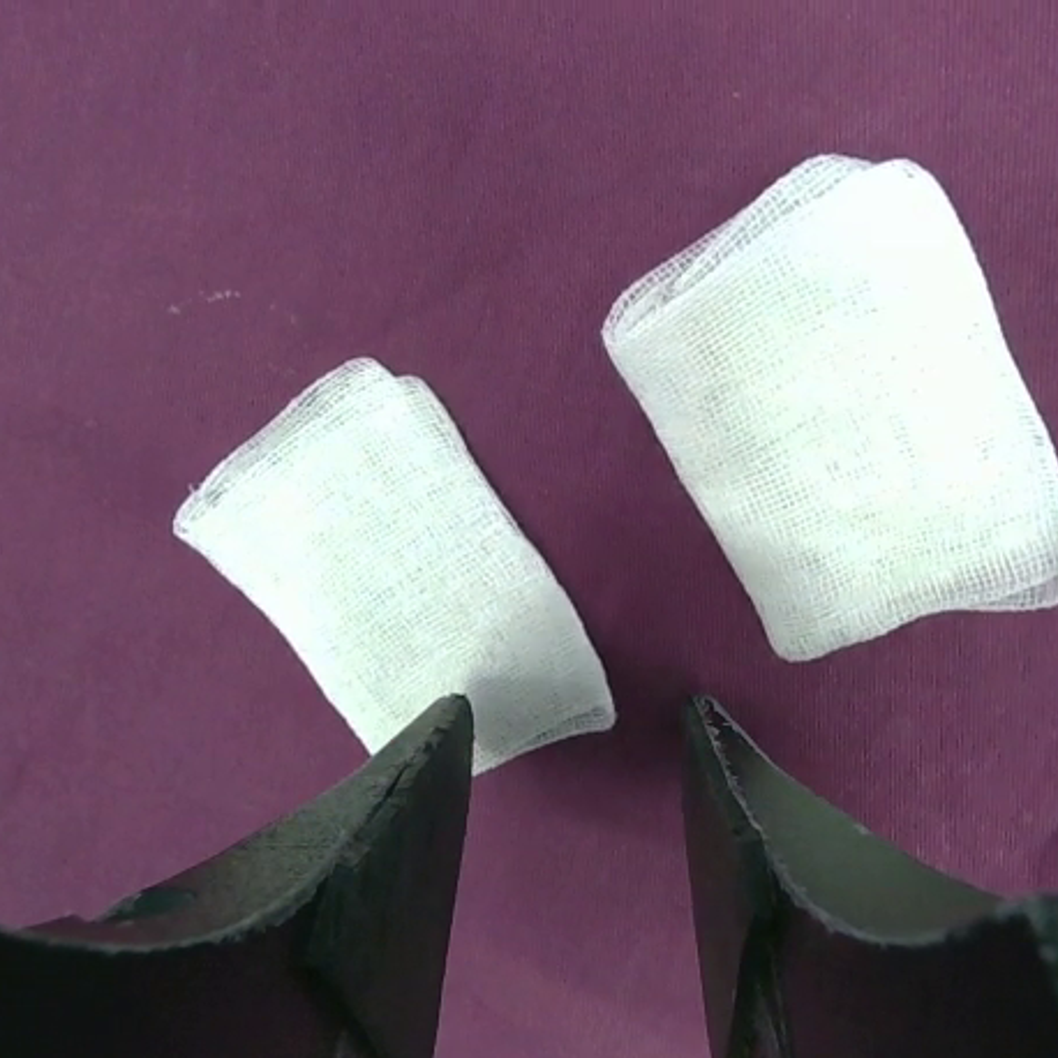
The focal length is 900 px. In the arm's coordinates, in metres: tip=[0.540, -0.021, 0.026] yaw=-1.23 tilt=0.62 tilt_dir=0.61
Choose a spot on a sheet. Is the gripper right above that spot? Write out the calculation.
Sheet: pixel (82, 209)
Going straight down, the gripper lands at: (582, 702)
Offset right in the image ≈ -0.083 m
Offset up in the image ≈ 0.079 m
Image right, in the arm's axes = (cos(yaw), sin(yaw)) = (cos(-1.23), sin(-1.23)) = (0.334, -0.942)
Image up, in the arm's axes = (-sin(yaw), cos(yaw)) = (0.942, 0.334)
Move = offset right × image right + offset up × image up = -0.083 × (0.334, -0.942) + 0.079 × (0.942, 0.334) = (0.047, 0.105) m
New position = tip + move = (0.540, -0.021) + (0.047, 0.105) = (0.587, 0.084) m
Length of the move = √(0.047² + 0.105²) = 0.115 m
Lined up (within 0.02 m)? 0.115 ≥ 0.02, so no
